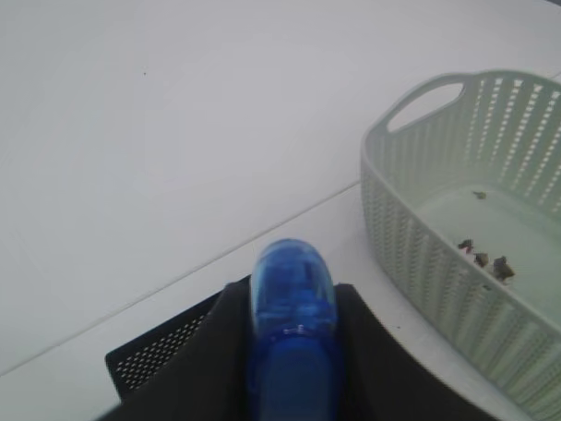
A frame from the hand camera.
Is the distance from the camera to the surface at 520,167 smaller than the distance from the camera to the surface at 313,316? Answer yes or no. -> No.
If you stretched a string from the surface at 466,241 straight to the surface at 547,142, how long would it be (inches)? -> 3.5
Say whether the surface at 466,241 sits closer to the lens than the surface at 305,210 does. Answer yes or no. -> Yes.
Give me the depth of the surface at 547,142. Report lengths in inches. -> 12.1
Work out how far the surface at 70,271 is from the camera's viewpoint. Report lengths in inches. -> 12.3
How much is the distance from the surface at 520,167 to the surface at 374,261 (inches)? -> 5.1
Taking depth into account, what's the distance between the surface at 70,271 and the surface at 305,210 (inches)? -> 6.7
